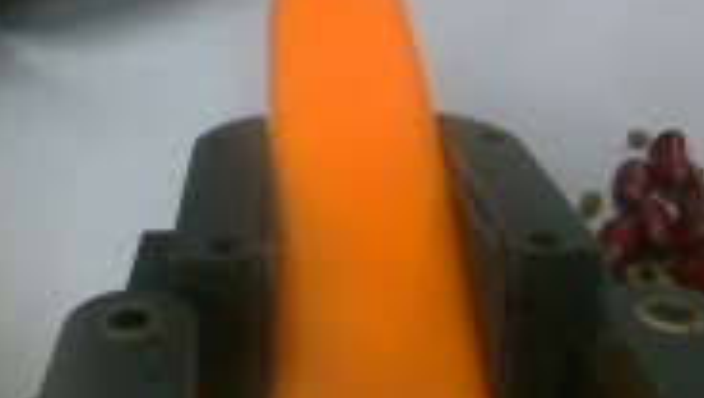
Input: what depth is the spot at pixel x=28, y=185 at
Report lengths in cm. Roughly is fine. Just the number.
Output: 24
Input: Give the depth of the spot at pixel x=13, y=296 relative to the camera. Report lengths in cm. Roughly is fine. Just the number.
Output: 21
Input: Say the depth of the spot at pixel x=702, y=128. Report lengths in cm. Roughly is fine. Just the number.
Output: 18
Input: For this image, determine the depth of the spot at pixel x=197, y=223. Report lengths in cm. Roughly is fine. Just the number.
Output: 8
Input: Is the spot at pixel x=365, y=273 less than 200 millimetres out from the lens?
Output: yes
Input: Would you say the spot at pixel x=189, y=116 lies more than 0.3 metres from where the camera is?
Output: no
